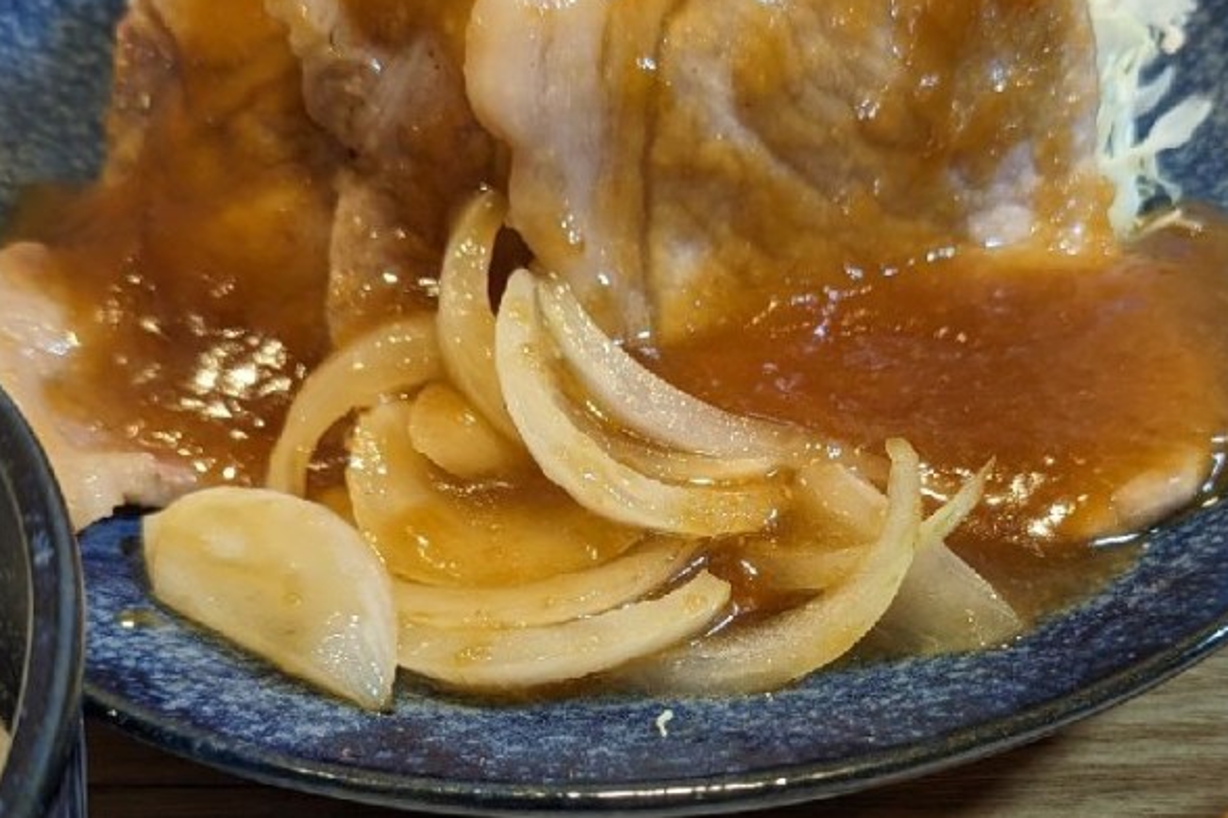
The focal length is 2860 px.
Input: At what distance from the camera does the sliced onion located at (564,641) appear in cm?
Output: approximately 35.6 cm
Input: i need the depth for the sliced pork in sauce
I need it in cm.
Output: approximately 38.2 cm
